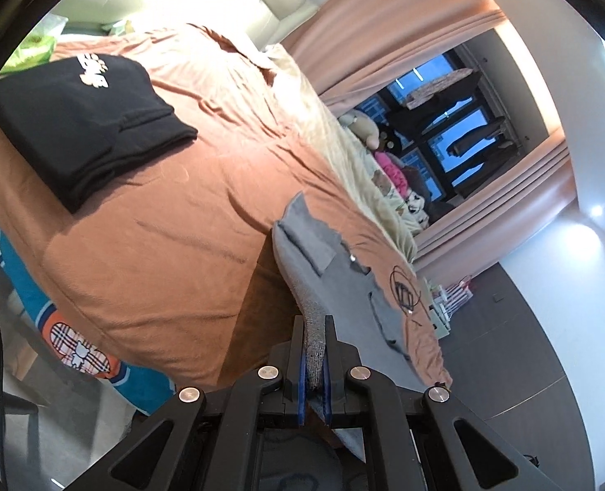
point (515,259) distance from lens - 166.4 cm
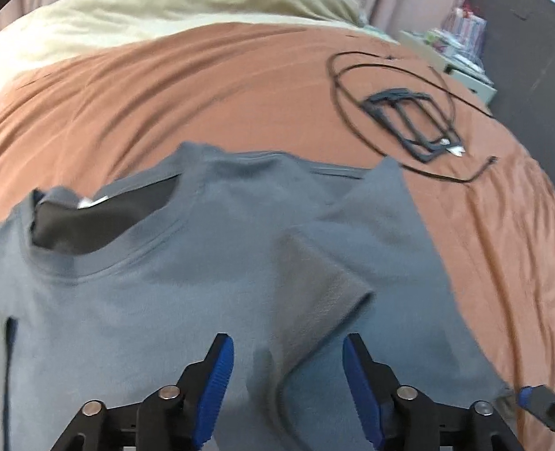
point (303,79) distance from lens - 32.2 cm
